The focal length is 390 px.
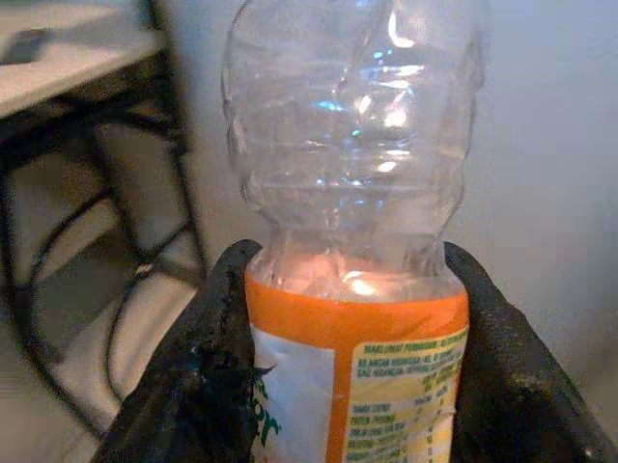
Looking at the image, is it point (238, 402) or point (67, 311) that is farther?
point (67, 311)

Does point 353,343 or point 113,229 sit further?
point 113,229

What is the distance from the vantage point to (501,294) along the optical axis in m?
0.072

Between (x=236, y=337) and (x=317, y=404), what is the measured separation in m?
0.017

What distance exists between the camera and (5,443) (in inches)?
31.05

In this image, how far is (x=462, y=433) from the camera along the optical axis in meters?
0.067

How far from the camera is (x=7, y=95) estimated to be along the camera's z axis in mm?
385

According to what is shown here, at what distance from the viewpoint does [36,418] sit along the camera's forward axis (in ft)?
2.654

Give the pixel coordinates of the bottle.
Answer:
[351, 194]

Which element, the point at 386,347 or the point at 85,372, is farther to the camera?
the point at 85,372

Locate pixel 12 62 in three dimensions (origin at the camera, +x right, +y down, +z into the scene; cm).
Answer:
(-33.8, -18.7, 44.0)

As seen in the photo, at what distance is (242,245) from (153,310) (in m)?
0.912

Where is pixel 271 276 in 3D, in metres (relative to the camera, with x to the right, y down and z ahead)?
(-0.007, 0.008, 0.067)

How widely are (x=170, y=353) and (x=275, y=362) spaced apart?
0.054 feet

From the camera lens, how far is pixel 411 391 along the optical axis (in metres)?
0.060

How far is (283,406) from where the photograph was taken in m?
0.063

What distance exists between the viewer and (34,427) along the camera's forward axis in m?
0.800
